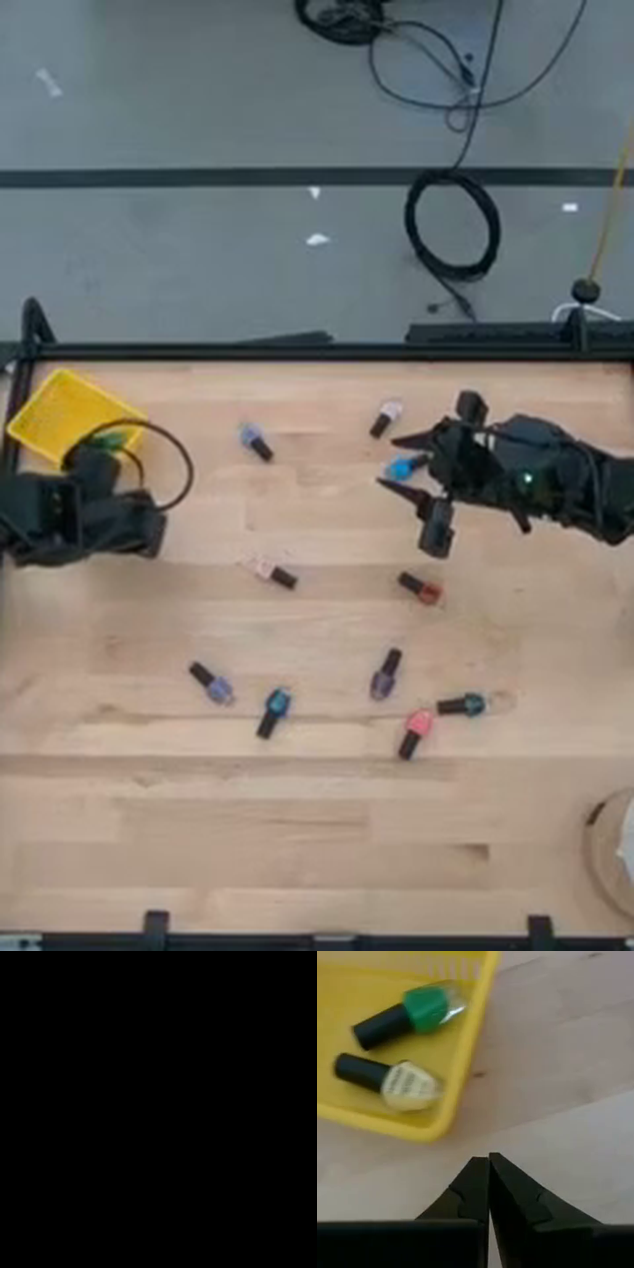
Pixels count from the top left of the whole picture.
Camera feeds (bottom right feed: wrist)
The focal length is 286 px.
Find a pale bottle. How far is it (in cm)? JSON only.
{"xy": [386, 1079], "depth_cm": 14.7}
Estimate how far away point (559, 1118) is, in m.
0.14
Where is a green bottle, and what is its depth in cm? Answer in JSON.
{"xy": [406, 1014], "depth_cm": 15.7}
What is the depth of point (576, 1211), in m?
0.06
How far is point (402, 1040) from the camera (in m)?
0.17
